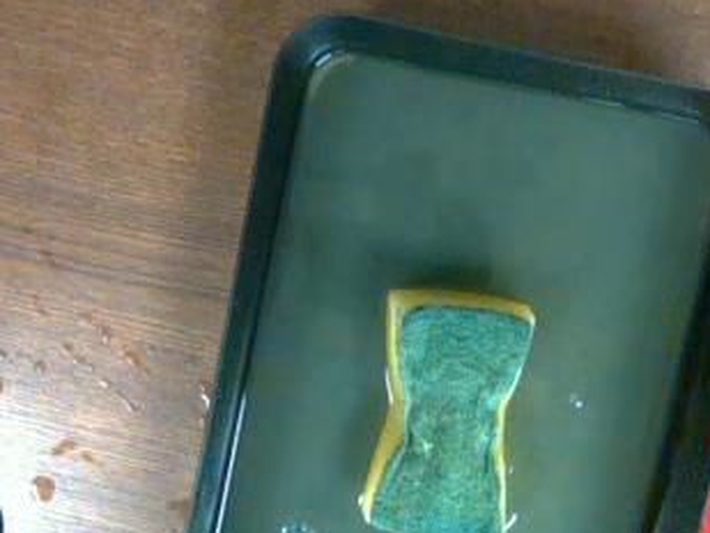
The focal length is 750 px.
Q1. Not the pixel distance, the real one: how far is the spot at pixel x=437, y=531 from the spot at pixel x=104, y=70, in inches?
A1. 9.1

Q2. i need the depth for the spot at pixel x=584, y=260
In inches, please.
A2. 12.0

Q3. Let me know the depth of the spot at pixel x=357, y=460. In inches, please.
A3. 12.6

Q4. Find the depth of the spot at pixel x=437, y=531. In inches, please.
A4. 11.6

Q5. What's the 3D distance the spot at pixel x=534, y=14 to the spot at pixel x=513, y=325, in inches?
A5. 5.0

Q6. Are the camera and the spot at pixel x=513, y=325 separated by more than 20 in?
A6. No

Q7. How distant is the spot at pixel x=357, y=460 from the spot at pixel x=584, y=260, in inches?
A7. 5.0

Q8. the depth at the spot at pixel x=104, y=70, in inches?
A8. 12.3

